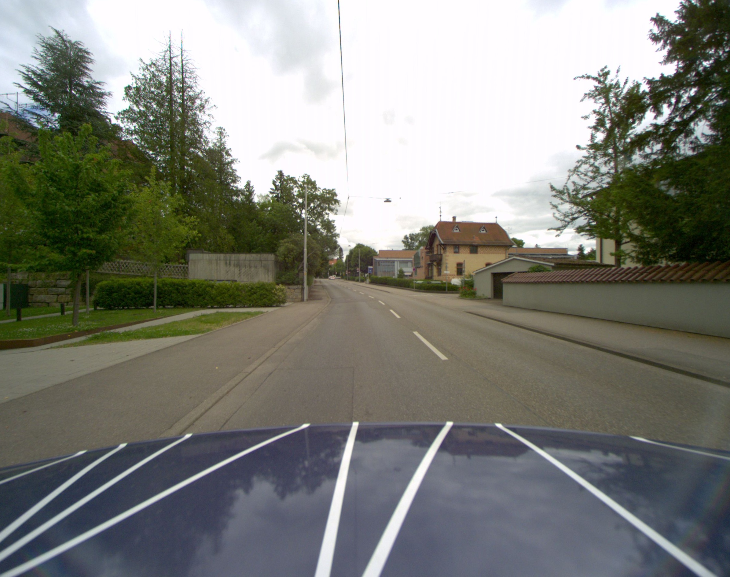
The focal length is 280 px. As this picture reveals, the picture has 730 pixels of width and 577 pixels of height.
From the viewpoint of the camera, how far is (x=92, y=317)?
11999 millimetres

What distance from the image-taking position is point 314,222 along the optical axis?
4110 centimetres

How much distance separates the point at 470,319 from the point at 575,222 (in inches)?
461

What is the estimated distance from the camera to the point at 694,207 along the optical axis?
7792 mm

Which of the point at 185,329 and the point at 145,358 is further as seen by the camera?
the point at 185,329

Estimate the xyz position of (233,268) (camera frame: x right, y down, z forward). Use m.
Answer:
(-9.26, -1.46, 19.25)

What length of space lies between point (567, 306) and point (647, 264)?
2.81 m

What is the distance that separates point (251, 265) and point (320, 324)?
10.8 metres

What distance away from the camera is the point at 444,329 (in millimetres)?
9738

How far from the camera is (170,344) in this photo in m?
7.15

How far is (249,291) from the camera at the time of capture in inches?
624

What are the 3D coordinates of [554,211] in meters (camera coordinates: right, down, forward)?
(12.18, -4.96, 18.26)

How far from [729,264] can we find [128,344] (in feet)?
52.3

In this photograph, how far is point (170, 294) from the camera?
14906 millimetres

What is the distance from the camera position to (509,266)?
67.9ft

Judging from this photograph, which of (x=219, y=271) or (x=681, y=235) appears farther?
(x=219, y=271)

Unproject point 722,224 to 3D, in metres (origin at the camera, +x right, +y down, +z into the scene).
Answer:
(8.25, -1.48, 6.67)

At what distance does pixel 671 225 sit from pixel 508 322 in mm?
5233

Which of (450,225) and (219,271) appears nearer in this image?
(219,271)

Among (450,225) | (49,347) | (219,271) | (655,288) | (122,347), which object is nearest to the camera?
(122,347)

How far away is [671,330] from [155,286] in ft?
68.6

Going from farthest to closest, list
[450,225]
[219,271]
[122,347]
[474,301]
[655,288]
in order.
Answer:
[450,225]
[474,301]
[219,271]
[655,288]
[122,347]

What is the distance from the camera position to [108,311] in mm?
14465
